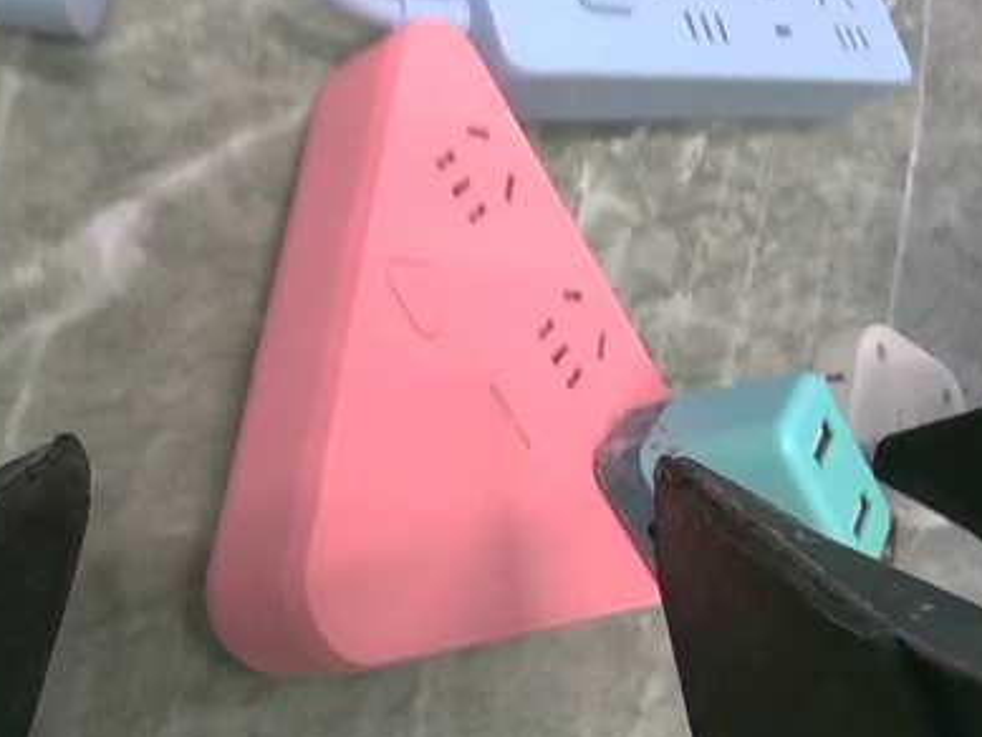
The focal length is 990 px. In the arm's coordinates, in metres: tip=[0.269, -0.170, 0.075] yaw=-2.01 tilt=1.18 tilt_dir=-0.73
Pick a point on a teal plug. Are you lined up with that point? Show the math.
Teal plug: pixel (751, 465)
Going straight down, the gripper lands at: (283, 481)
Error right in the picture ~ 0.080 m
Error up in the picture ~ 0.006 m
Picture right, in the arm's axes = (cos(yaw), sin(yaw)) = (cos(-2.01), sin(-2.01)) = (-0.425, -0.905)
Picture up, in the arm's axes = (-sin(yaw), cos(yaw)) = (0.905, -0.425)
Move = error right * picture right + error up * picture up = 0.080 * (-0.425, -0.905) + 0.006 * (0.905, -0.425) = (-0.029, -0.075) m
Goal = tip + move = (0.269, -0.170) + (-0.029, -0.075) = (0.240, -0.245) m
Distance to move = sqrt((-0.029)**2 + (-0.075)**2) = 0.080 m
Lined up (within 0.02 m)? 0.080 >= 0.02, so no
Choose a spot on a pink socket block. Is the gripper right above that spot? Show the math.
Pink socket block: pixel (435, 372)
Going straight down, the gripper lands at: (283, 481)
Error right in the picture ~ 0.031 m
Error up in the picture ~ 0.022 m
Picture right, in the arm's axes = (cos(yaw), sin(yaw)) = (cos(-2.01), sin(-2.01)) = (-0.425, -0.905)
Picture up, in the arm's axes = (-sin(yaw), cos(yaw)) = (0.905, -0.425)
Move = error right * picture right + error up * picture up = 0.031 * (-0.425, -0.905) + 0.022 * (0.905, -0.425) = (0.007, -0.037) m
Goal = tip + move = (0.269, -0.170) + (0.007, -0.037) = (0.276, -0.207) m
Distance to move = sqrt(0.007**2 + (-0.037)**2) = 0.038 m
Lined up (within 0.02 m)? 0.038 >= 0.02, so no
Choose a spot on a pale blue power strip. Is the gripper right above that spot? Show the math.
Pale blue power strip: pixel (687, 8)
Going straight down, the gripper lands at: (283, 481)
Error right in the picture ~ 0.113 m
Error up in the picture ~ 0.131 m
Picture right, in the arm's axes = (cos(yaw), sin(yaw)) = (cos(-2.01), sin(-2.01)) = (-0.425, -0.905)
Picture up, in the arm's axes = (-sin(yaw), cos(yaw)) = (0.905, -0.425)
Move = error right * picture right + error up * picture up = 0.113 * (-0.425, -0.905) + 0.131 * (0.905, -0.425) = (0.071, -0.158) m
Goal = tip + move = (0.269, -0.170) + (0.071, -0.158) = (0.340, -0.328) m
Distance to move = sqrt(0.071**2 + (-0.158)**2) = 0.173 m
Lined up (within 0.02 m)? 0.173 >= 0.02, so no
